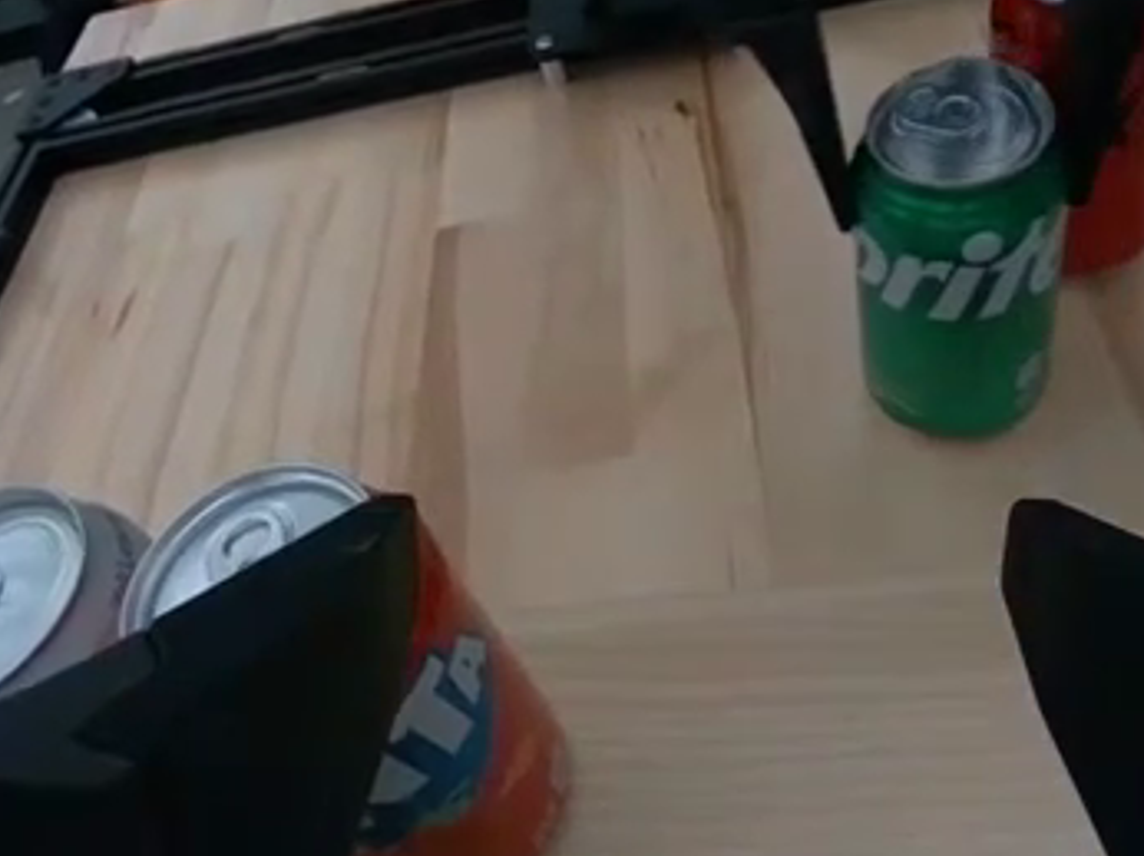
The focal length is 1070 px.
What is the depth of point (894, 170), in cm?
31.2
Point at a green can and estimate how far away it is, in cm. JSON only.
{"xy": [960, 186], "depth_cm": 30.2}
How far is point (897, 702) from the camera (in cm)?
28.8
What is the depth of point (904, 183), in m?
0.309
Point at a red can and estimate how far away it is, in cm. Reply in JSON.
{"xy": [1115, 223], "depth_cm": 40.0}
